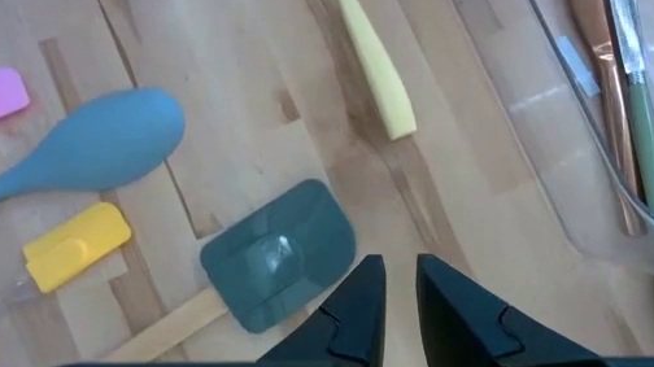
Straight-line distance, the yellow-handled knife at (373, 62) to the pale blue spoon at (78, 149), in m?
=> 0.184
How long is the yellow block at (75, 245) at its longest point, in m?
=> 0.060
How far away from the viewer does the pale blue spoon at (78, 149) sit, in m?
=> 0.249
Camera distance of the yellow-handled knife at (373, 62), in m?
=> 0.257
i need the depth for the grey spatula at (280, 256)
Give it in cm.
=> 24.5
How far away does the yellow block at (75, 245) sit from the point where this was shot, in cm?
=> 24.3
